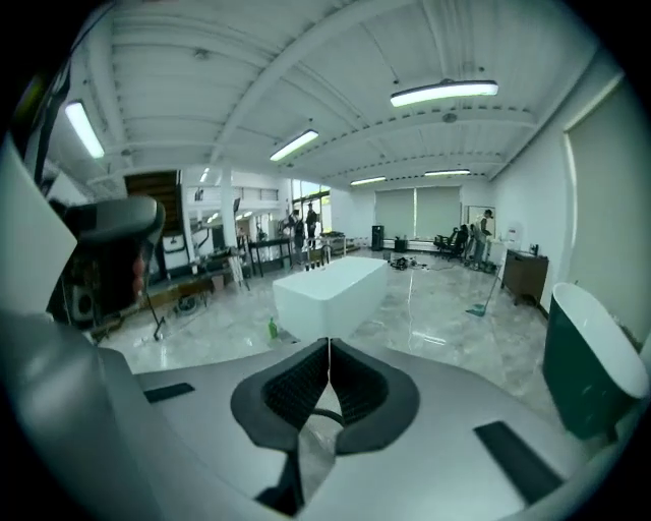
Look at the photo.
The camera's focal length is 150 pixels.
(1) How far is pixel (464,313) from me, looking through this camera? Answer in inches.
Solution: around 62.6 inches
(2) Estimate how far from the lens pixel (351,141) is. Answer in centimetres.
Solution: around 249.9 centimetres
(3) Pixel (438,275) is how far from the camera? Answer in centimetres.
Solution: around 302.7 centimetres
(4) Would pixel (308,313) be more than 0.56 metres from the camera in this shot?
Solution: yes
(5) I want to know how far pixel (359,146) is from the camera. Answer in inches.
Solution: around 115.3 inches
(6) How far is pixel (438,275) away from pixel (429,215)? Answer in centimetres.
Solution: around 272.0 centimetres
